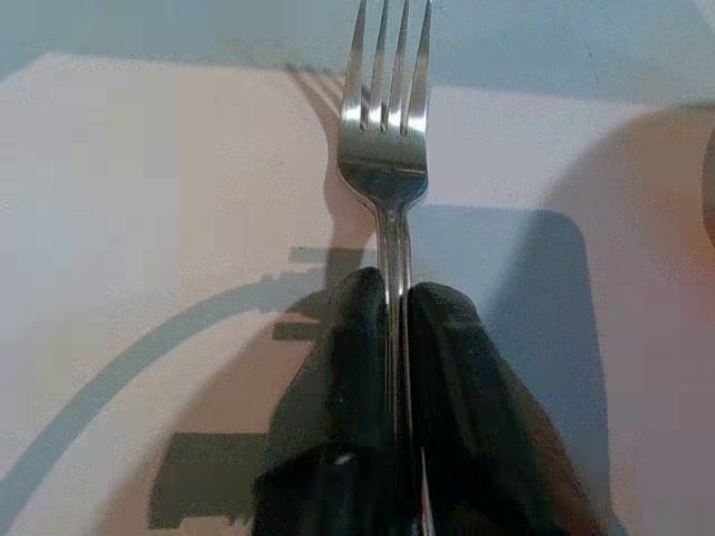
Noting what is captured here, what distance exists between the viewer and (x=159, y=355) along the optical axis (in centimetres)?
10.0

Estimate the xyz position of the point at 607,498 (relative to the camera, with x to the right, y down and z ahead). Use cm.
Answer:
(5.1, 4.8, 9.4)

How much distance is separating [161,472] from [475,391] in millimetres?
67

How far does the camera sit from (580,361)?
10.9cm

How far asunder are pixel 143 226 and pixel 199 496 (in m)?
0.07

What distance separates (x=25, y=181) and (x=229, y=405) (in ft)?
0.26

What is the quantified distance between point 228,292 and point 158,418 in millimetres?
31

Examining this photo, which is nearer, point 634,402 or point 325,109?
point 634,402

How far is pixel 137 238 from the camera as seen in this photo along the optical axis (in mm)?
113

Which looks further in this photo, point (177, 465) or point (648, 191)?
point (648, 191)

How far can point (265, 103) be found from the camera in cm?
13.6

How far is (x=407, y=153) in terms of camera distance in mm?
130

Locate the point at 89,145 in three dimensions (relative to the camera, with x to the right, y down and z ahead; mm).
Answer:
(-74, -33, 123)

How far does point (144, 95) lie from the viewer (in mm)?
134

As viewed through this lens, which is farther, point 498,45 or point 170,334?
point 498,45

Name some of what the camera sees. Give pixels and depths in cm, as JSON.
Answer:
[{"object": "fork", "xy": [385, 166], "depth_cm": 12.7}]

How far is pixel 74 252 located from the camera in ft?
0.36

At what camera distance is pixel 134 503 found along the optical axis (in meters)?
0.09
